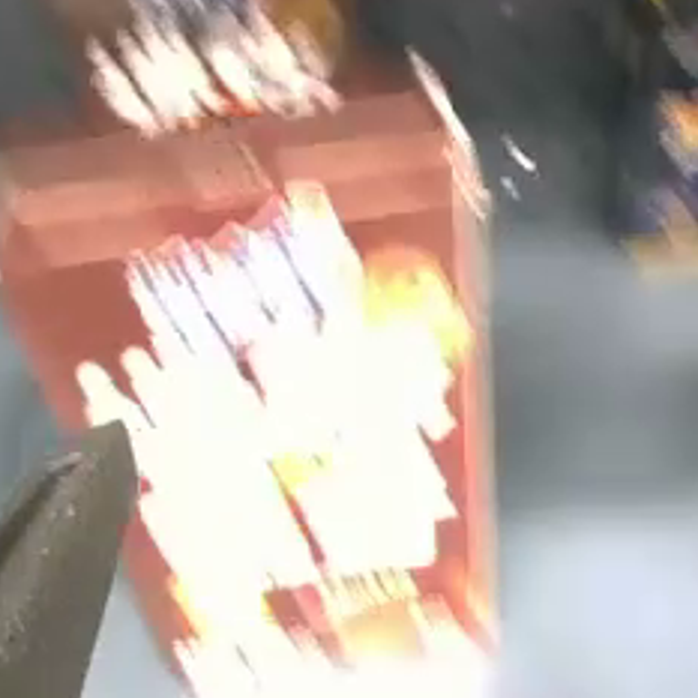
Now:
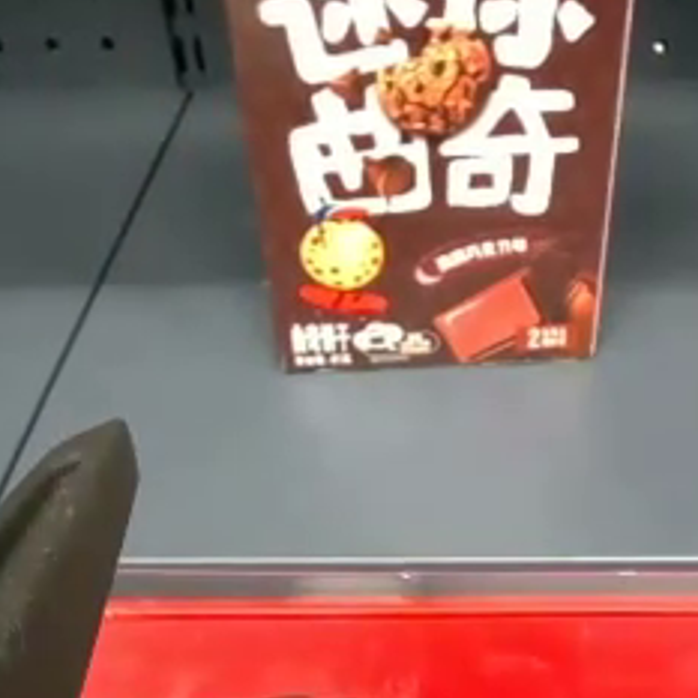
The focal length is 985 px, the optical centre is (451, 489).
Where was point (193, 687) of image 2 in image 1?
out of view
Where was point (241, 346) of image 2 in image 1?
[131, 659]
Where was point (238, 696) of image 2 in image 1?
out of view
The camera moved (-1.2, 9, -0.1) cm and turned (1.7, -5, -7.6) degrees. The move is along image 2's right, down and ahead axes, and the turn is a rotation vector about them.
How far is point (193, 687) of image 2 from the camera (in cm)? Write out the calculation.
Match in image 1: out of view, so can't triangulate
Estimated depth ≈ 23.4 cm
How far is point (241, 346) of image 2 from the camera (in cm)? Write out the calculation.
Match in image 1: (131, 659)
Lens distortion: small
With the camera's turn undone = (131, 659) rotated by (-1.7, 5, 7.6) degrees = (201, 647)
Parallax in y = 647 − 346 = 301 px
Pixels from centre = 647 − 489 = 158 px
Depth = (focal length × move down − pixels from centre × move ahead) ÷ parallax = (985 × 9 − 158 × (-0.1)) ÷ 301 = (8865 − (-15.8)) ÷ 301 = 8880.8 ÷ 301 = 29.5 cm
